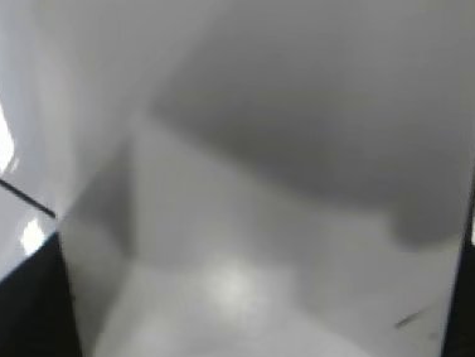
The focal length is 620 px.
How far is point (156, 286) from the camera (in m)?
0.10
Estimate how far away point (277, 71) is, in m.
0.08
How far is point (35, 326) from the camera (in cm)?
8.6
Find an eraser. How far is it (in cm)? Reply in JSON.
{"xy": [270, 128], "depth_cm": 8.6}
